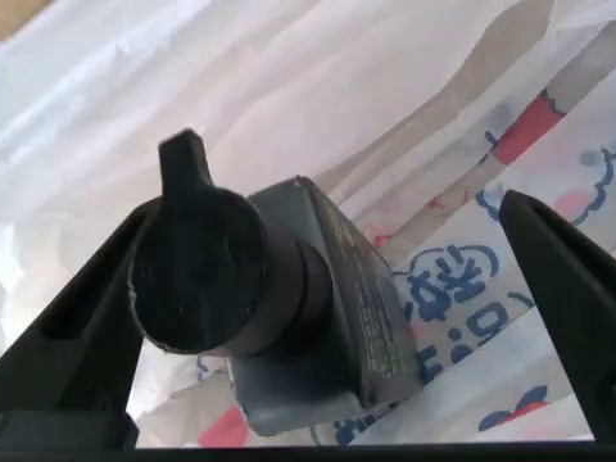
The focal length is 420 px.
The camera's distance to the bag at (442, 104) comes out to 7.8 inches.
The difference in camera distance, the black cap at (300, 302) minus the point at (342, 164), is -4.8 inches.
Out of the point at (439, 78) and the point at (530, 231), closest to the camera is the point at (530, 231).
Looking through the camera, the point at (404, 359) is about 5.7 inches away.
